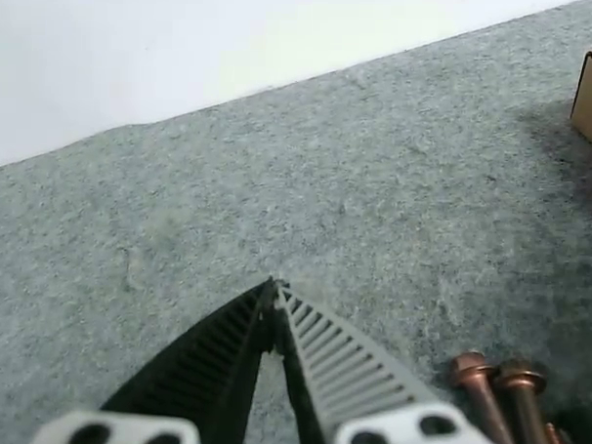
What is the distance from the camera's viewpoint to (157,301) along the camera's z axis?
0.260 metres

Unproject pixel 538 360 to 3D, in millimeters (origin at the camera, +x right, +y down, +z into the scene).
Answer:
(104, 59, 189)

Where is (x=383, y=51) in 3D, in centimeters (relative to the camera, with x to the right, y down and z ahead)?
(8.5, -16.5, 42.8)

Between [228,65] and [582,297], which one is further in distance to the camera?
[228,65]

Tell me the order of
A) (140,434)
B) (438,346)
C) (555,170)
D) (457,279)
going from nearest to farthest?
1. (140,434)
2. (438,346)
3. (457,279)
4. (555,170)

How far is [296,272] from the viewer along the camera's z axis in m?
0.254

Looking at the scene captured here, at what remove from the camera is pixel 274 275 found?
0.255 metres

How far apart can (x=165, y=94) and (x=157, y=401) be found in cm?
38.1

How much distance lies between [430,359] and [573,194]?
135mm

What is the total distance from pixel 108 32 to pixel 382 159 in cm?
25.8

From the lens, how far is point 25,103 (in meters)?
0.404

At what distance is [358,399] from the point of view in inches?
3.41

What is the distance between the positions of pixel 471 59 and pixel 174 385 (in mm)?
390

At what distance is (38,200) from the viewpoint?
0.370 metres

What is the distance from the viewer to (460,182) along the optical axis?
0.278 m

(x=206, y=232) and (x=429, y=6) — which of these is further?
(x=429, y=6)

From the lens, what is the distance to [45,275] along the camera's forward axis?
298 mm

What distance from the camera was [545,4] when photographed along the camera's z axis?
42.6 centimetres

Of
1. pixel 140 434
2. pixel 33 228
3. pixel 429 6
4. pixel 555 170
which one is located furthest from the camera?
pixel 429 6

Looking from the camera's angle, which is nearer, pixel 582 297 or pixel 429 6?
pixel 582 297

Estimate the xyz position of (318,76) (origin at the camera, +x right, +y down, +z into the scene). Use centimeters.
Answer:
(2.2, -14.1, 42.9)

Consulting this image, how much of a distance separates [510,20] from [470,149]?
0.212m

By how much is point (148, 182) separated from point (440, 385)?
265 mm
